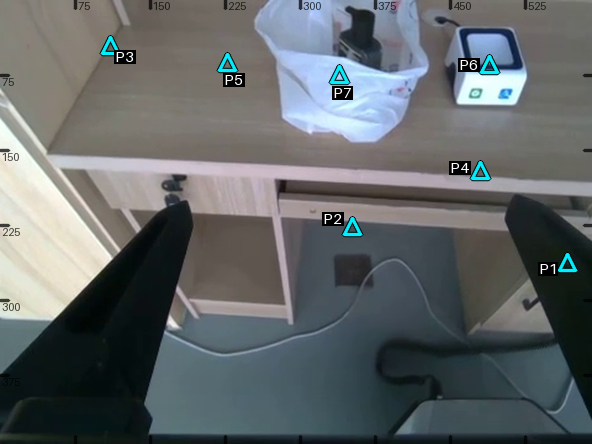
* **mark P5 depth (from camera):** 68cm
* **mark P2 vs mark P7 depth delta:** 80cm
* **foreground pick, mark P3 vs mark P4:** mark P4
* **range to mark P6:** 58cm
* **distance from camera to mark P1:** 10cm
